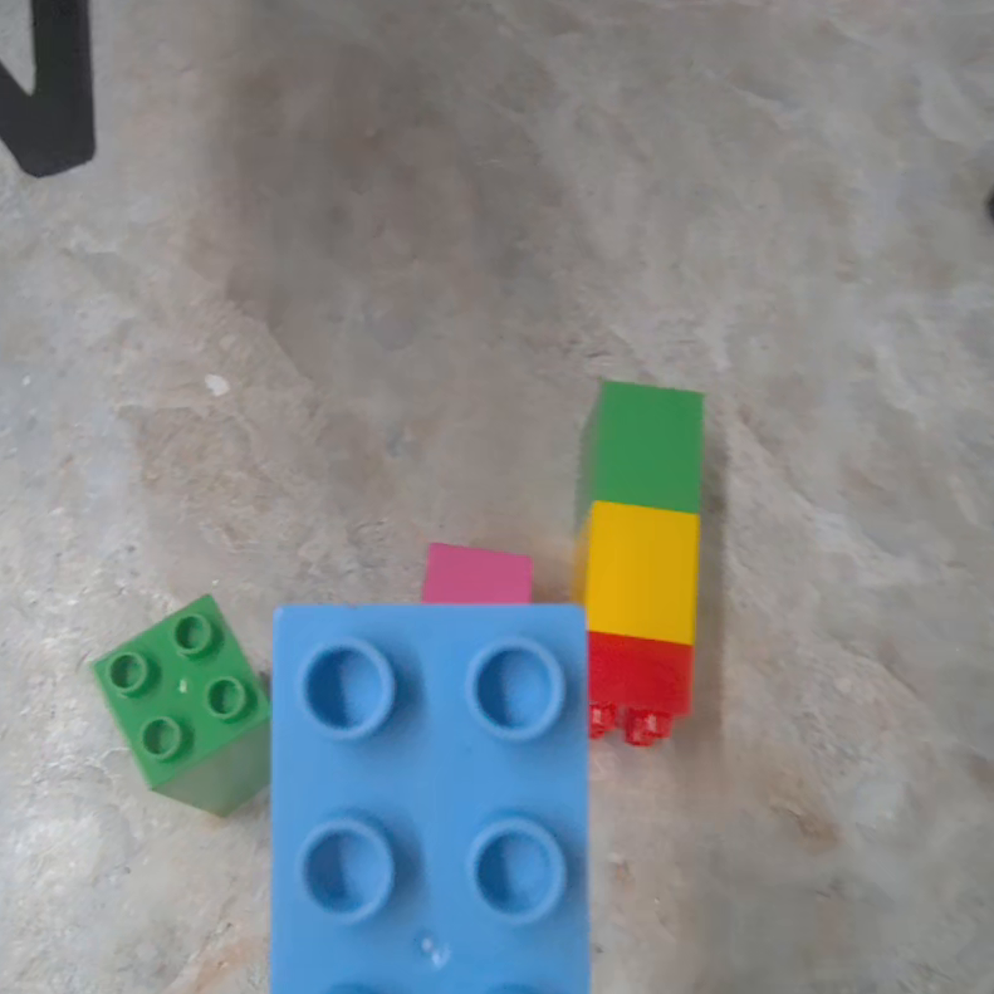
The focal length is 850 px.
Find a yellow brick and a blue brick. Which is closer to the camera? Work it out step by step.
Yellow brick: pixel (633, 578), depth ~ 25.4 cm
Blue brick: pixel (424, 704), depth ~ 8.7 cm
Comparison: 8.7 < 25.4
Closer to the camera: blue brick
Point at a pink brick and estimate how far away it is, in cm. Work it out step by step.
Pixel: (466, 573)
Endpoints: (426, 573), (530, 573)
Apparent span = 530 - 426 = 104 px
Real span ~ 3.2 cm
Depth = focal length * real span / apparent span = 850 * 3.2 / 104 = 26.2 cm
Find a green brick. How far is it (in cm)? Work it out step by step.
Pixel: (642, 453)
Endpoints: (639, 506), (645, 385)
Apparent span = sqrt((645 - 639)**2 + (506 - 385)**2) = 121 px
Real span ~ 3.8 cm
Depth = focal length * real span / apparent span = 850 * 3.8 / 121 = 26.7 cm
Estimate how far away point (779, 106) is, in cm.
35.3
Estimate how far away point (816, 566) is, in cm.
29.4
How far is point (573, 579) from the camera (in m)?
0.278
